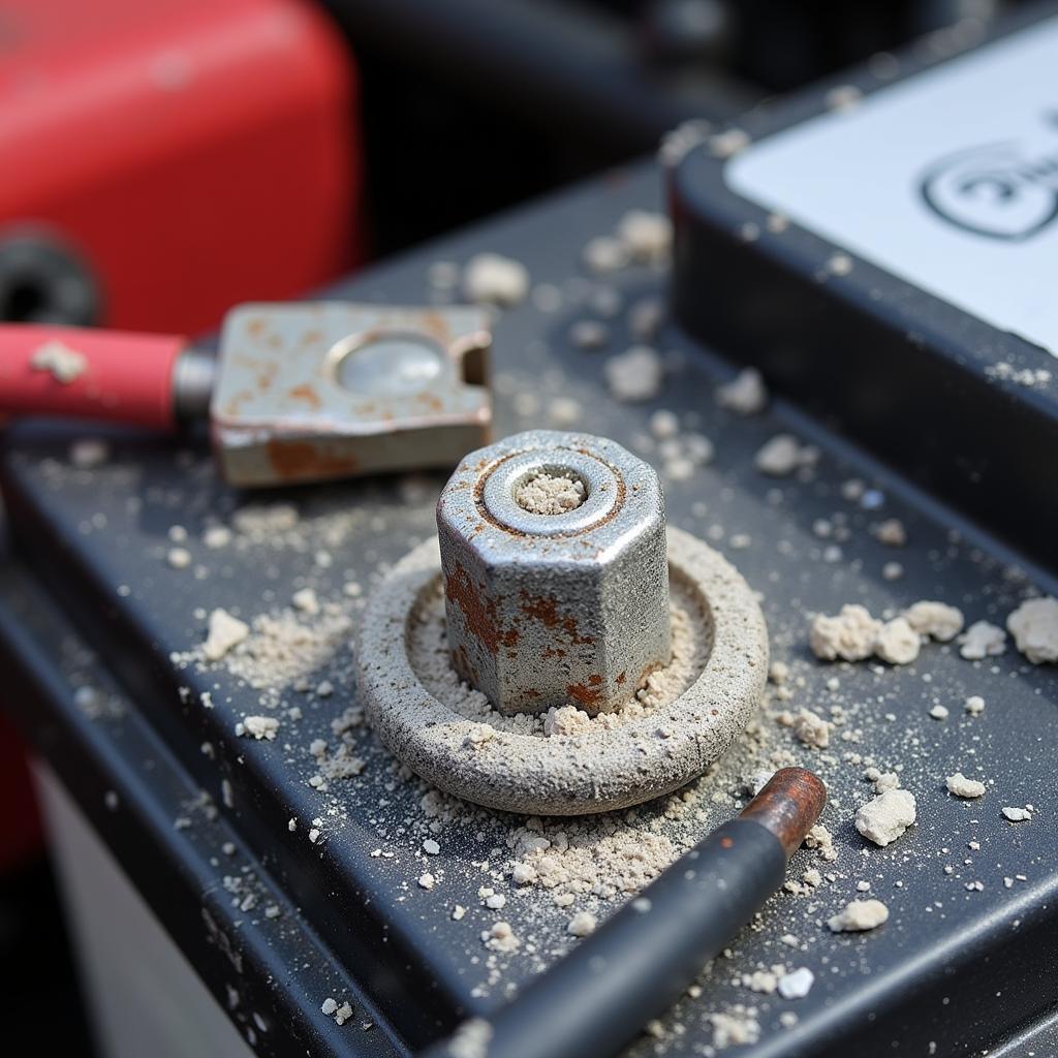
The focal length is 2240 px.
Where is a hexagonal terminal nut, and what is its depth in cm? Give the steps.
Location: (556, 572)
Endpoints: (542, 431), (566, 702)
Size in pixels = sqrt((566 - 542)^2 + (702 - 431)^2) = 272 px
Actual size: about 2.0 cm
Depth = focal length * actual size / size in pixels = 2240 * 2.0 / 272 = 16.5 cm
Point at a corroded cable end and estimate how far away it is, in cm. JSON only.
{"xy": [788, 805], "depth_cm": 15.9}
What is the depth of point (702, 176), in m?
0.211
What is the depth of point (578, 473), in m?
0.165
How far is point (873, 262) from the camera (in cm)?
19.7
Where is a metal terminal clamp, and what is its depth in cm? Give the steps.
Location: (348, 391)
Endpoints: (211, 405), (486, 373)
Size in pixels = sqrt((486 - 211)^2 + (405 - 373)^2) = 277 px
Actual size: about 2.5 cm
Depth = focal length * actual size / size in pixels = 2240 * 2.5 / 277 = 20.2 cm
